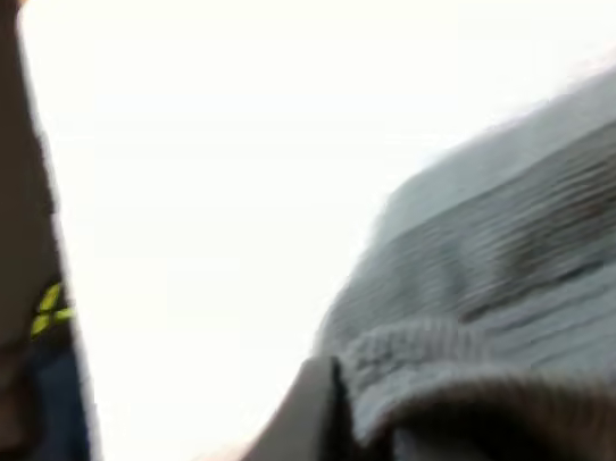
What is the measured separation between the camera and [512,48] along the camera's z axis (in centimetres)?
19.7

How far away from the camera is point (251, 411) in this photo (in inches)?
13.63

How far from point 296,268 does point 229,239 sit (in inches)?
2.32

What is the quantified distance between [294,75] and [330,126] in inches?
1.15

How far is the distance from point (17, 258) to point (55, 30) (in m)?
0.572

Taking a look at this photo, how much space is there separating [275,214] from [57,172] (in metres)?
0.329

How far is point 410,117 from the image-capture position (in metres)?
0.230

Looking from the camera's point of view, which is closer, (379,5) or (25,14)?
(379,5)

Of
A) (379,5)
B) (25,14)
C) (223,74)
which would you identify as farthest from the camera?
(25,14)

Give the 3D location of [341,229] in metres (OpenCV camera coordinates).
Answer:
(0.013, 0.000, 0.268)

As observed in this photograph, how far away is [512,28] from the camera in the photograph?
0.196m

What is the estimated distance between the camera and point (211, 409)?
1.258 ft

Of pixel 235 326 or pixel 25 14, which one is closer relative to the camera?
pixel 235 326

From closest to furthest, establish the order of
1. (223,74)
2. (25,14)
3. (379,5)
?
(379,5) → (223,74) → (25,14)

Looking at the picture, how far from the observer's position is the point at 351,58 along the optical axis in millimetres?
249

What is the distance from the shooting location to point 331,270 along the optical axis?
27.7 centimetres

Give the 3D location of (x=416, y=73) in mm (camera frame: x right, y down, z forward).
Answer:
(35, -51, 226)

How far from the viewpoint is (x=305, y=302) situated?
295 millimetres

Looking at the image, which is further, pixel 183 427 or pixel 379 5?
pixel 183 427

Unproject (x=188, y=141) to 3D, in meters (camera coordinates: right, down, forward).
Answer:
(-0.062, -0.047, 0.364)

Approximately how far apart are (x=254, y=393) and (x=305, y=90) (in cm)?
15.4

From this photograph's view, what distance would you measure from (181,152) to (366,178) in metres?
0.153

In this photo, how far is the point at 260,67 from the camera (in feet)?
0.976
